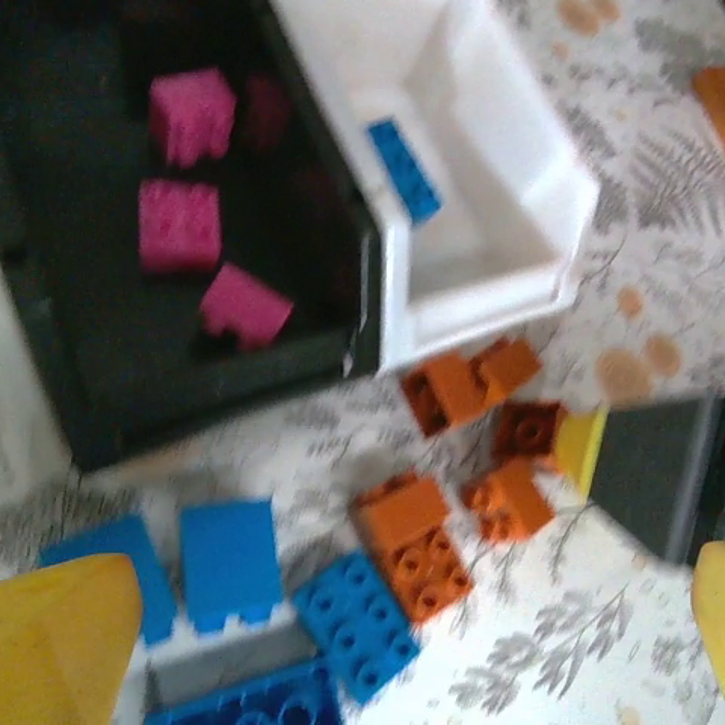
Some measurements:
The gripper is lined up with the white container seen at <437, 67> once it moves 1.6 cm to the right and 7.8 cm up.
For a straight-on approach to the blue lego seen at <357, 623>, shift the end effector 2.0 cm to the left and 11.5 cm down.
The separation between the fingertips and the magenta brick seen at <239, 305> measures 16.5 cm.
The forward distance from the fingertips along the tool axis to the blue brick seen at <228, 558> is 8.4 cm.
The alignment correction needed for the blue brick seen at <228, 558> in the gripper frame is 6.3 cm to the left and 7.8 cm down.
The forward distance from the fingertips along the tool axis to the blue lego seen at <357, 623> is 8.8 cm.
